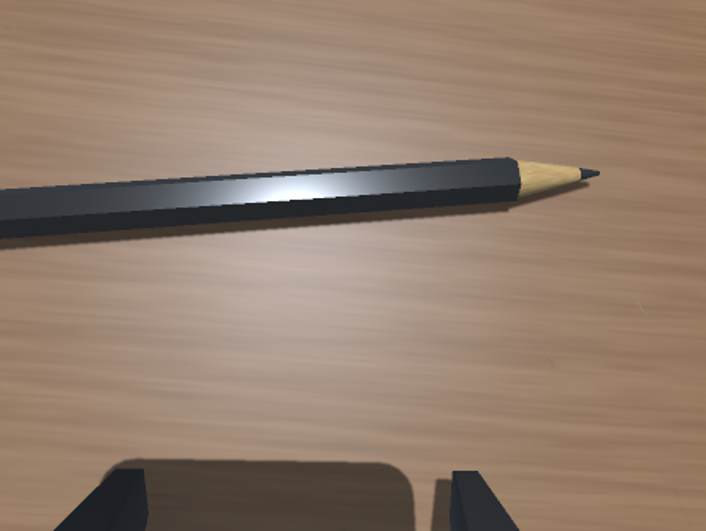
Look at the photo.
<question>distance camera the pencil at [216, 198]
Answer in a sentence.</question>
<answer>The picture puts the pencil at [216, 198] at a depth of 12.2cm.</answer>
<question>I'm wondering how far the pencil at [216, 198] is from the spot at pixel [375, 389]. Answer in a sentence.</question>
<answer>The 3D distance between the spot at pixel [375, 389] and the pencil at [216, 198] comes to 4.7cm.</answer>
<question>What's the depth to the spot at pixel [148, 145]? Answer in a sentence.</question>
<answer>The range from the camera to the spot at pixel [148, 145] is 13.1cm.</answer>
<question>How far is the spot at pixel [250, 263] from where the picture was taken? Answer in a sentence.</question>
<answer>The camera is separated from the spot at pixel [250, 263] by 12.9cm.</answer>
